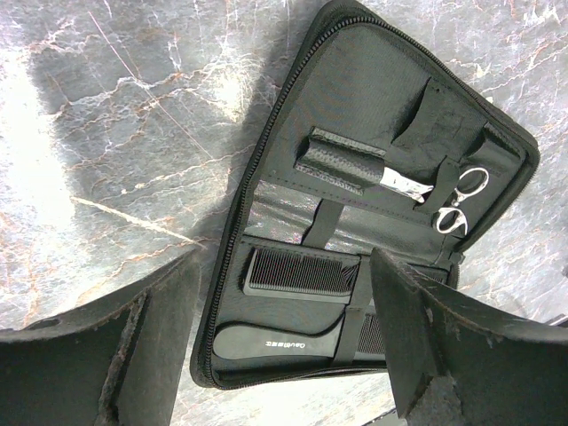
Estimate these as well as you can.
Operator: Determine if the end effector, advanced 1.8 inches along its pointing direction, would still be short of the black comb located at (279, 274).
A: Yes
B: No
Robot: B: No
